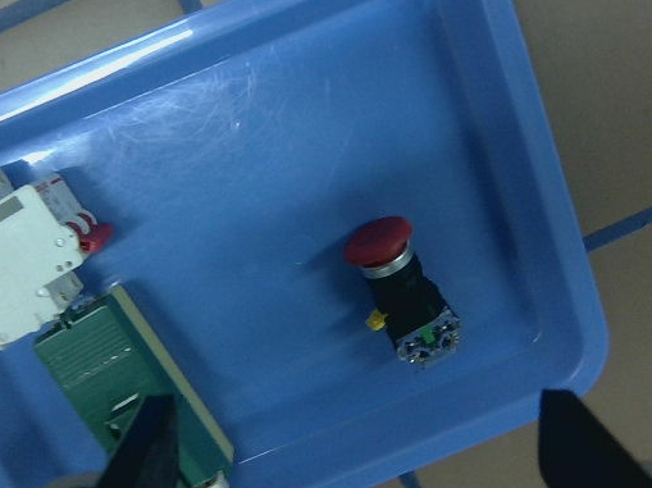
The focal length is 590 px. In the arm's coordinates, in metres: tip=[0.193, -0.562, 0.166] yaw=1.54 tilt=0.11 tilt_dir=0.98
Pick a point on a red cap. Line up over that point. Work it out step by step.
Red cap: pixel (378, 241)
Spot straight below the gripper: (303, 246)
Error right in the picture ~ 0.036 m
Error up in the picture ~ 0.009 m
Picture right, in the arm's axes = (cos(yaw), sin(yaw)) = (cos(1.54), sin(1.54)) = (0.031, 1.000)
Picture up, in the arm's axes = (-sin(yaw), cos(yaw)) = (-1.000, 0.031)
Move = error right * picture right + error up * picture up = 0.036 * (0.031, 1.000) + 0.009 * (-1.000, 0.031) = (-0.008, 0.036) m
Goal = tip + move = (0.193, -0.562) + (-0.008, 0.036) = (0.185, -0.526) m
Length of the move = sqrt((-0.008)**2 + 0.036**2) = 0.037 m
Lined up to begin with (within 0.02 m)? 0.037 >= 0.02, so no
